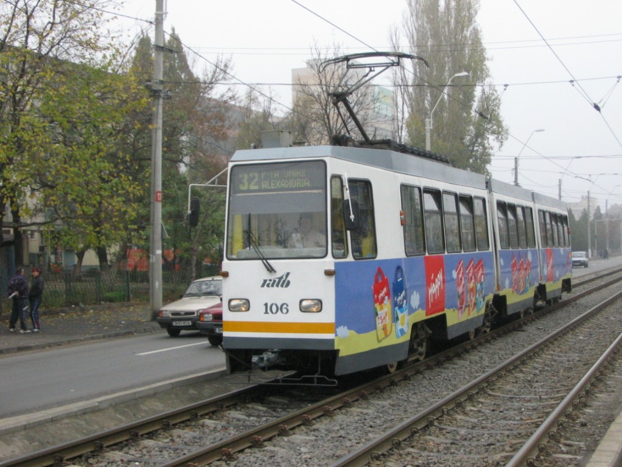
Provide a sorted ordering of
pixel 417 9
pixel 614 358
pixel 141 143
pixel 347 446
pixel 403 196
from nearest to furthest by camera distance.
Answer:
pixel 347 446 < pixel 403 196 < pixel 614 358 < pixel 141 143 < pixel 417 9

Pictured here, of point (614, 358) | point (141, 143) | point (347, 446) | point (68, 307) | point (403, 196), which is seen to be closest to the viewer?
point (347, 446)

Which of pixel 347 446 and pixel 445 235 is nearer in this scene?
pixel 347 446

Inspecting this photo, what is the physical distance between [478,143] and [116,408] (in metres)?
42.2

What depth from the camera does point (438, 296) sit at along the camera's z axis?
12.1 metres

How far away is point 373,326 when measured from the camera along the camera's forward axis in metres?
9.84

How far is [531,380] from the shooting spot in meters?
11.4

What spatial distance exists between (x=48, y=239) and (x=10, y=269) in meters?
2.21

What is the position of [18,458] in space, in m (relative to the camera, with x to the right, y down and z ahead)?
(-2.51, 1.92, 6.61)

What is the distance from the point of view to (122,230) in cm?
2358

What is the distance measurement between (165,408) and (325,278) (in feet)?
8.37

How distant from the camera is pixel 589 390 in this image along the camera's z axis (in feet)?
33.7

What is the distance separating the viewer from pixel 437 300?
1208 cm

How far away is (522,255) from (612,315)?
4.57 metres

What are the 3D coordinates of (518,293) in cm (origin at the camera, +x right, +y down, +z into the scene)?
(484, 140, 1805)

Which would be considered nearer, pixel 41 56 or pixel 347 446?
pixel 347 446

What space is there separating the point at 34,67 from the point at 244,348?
14949mm

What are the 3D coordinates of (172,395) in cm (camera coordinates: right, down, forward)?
(-176, 207, 984)

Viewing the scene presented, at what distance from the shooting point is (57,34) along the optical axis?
73.2ft

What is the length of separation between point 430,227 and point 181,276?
22.6 meters

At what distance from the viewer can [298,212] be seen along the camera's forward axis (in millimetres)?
9352

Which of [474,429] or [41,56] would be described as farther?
[41,56]

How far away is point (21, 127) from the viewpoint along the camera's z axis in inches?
803
